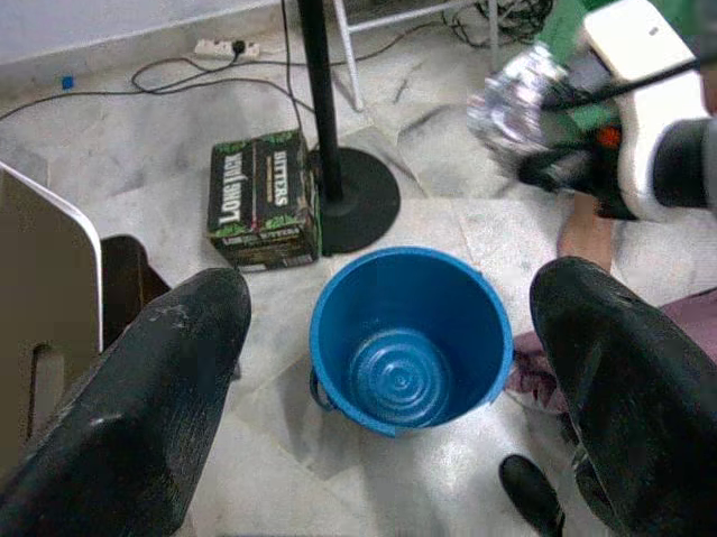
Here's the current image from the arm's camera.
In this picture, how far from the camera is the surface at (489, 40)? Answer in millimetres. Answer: About 1237 mm.
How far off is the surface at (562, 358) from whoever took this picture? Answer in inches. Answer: About 3.5 in.
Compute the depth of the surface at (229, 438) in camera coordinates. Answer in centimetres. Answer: About 78.1 cm.
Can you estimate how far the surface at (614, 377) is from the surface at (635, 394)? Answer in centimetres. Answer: About 0.5 cm.
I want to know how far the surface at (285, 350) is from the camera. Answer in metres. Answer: About 0.852 m.
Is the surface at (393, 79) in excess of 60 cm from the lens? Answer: Yes.
